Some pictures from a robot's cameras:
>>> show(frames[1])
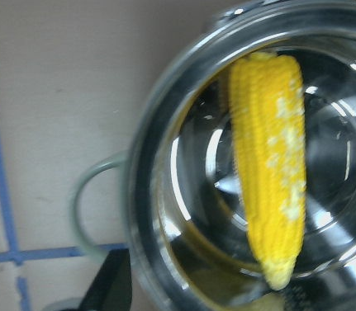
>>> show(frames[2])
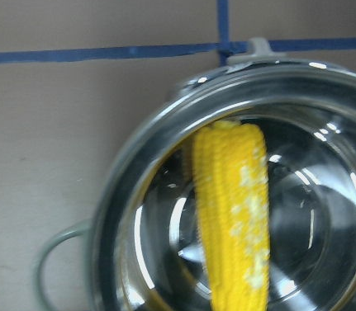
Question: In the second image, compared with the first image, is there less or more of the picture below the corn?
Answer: Less.

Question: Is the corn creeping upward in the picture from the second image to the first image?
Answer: Yes.

